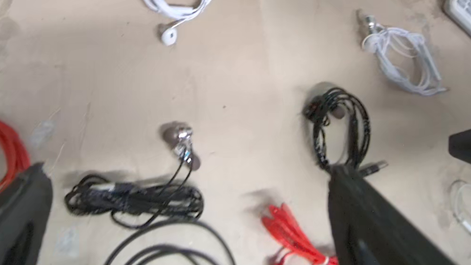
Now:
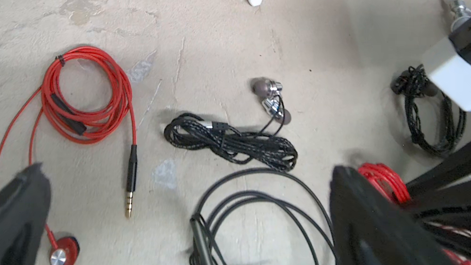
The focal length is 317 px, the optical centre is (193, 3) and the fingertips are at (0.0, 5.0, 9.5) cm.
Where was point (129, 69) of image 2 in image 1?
[30, 133]
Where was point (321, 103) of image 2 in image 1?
[233, 141]
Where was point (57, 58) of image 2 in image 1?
out of view
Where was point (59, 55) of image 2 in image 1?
out of view
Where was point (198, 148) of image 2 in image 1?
[100, 212]
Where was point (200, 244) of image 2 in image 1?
out of view
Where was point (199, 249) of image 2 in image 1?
out of view
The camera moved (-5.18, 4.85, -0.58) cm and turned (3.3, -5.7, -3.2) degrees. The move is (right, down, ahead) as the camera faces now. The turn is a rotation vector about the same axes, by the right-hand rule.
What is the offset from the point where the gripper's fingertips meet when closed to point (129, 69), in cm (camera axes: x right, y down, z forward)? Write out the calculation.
Match in image 1: (30, 133)
Lens distortion: small
Corrected for the turn = (30, 133) rotated by (-3.3, 5.7, 3.2) degrees = (57, 140)
Shift in x = 57 - 129 = -72 px
Pixels from centre = 57 - 193 = -136 px
Depth = (focal length * move right - pixels from centre * move ahead) / shift = (317 * (-5.18) - (-136) * (-0.58)) / (-72) = (-1642.06 - 78.88) / (-72) = -1720.94 / (-72) = 23.9 cm
Right of the camera ≈ -4.8 cm
Down from the camera ≈ 4.7 cm
From the fingertips = (right, down, depth) - fingertips = (-4.8, 4.7, 23.9) - (0.0, 5.0, 9.5) = (-4.8, -0.3, 14.4) cm
Between the fingers? no
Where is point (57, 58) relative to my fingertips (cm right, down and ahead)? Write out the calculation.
Match in image 1: out of view, so can't triangulate
Estimated depth ≈ 22.2 cm
Right of the camera ≈ -9.5 cm
Down from the camera ≈ 3.6 cm
From the fingertips = (right, down, depth) - fingertips = (-9.5, 3.6, 22.2) - (0.0, 5.0, 9.5) = (-9.5, -1.4, 12.7) cm
Between the fingers? no
